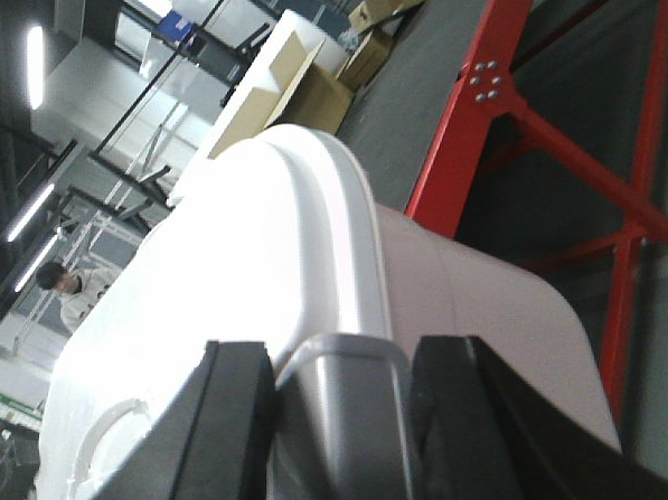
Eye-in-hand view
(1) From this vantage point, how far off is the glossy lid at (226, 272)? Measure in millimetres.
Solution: About 195 millimetres from the camera.
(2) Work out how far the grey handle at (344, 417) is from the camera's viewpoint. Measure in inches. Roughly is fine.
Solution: Roughly 4 inches.
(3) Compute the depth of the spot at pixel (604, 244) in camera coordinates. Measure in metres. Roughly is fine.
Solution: Maybe 1.37 metres.
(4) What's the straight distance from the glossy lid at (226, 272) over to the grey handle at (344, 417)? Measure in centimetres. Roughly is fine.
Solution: Looks like 10 centimetres.
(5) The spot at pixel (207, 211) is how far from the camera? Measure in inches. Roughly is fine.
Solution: Depth: 9 inches.
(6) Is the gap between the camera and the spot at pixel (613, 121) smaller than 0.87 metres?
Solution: Nope
